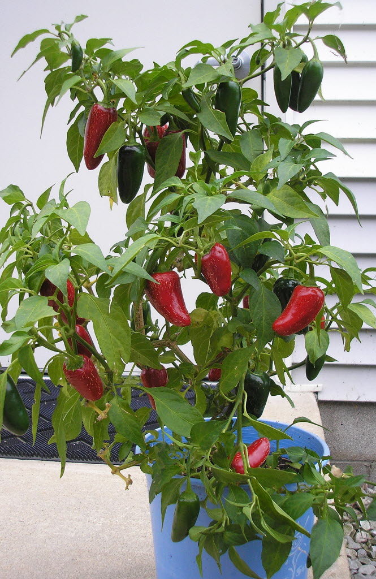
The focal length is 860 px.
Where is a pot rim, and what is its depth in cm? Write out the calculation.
Pixel: (275, 424)
Edges: (135, 449), (322, 438)
Apparent size = √((322 − 135)² + (449 − 438)²) = 187 px
True size ≈ 25.7 cm
Distance from the camera = focal length × true size ÷ apparent size = 860 × 25.7 ÷ 187 = 118.2 cm
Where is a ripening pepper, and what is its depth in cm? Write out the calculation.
Pixel: (96, 133)
Edges: (87, 168), (103, 106)
Apparent size = √((103 − 87)² + (168 − 106)²) = 64 px
True size ≈ 7.3 cm
Distance from the camera = focal length × true size ÷ apparent size = 860 × 7.3 ÷ 64 = 98.1 cm
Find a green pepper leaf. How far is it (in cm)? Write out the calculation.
Pixel: (108, 327)
Edges: (89, 293), (126, 362)
Apparent size = √((126 − 89)² + (362 − 293)²) = 78 px
True size ≈ 8.1 cm
Distance from the camera = focal length × true size ÷ apparent size = 860 × 8.1 ÷ 78 = 89.3 cm
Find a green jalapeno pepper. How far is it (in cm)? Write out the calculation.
Pixel: (130, 171)
Edges: (126, 202), (133, 145)
Apparent size = √((133 − 126)² + (202 − 145)²) = 57 px
True size ≈ 6.7 cm
Distance from the camera = focal length × true size ÷ apparent size = 860 × 6.7 ÷ 57 = 101.1 cm
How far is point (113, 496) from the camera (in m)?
1.577
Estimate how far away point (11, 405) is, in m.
0.926
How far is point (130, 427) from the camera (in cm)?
94.8
